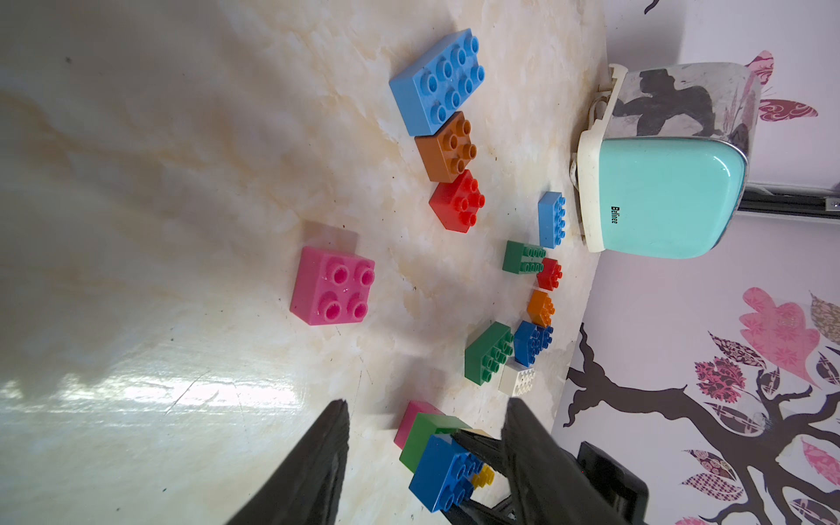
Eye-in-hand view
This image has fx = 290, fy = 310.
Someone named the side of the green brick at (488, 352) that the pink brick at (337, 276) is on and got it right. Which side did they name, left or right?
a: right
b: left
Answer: b
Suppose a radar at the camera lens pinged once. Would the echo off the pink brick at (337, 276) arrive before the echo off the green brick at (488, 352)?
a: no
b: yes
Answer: b
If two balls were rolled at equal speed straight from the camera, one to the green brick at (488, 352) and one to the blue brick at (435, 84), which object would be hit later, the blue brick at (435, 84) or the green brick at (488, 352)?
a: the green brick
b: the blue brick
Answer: a
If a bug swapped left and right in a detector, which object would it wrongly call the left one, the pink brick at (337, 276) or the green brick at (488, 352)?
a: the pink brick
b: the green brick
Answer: b
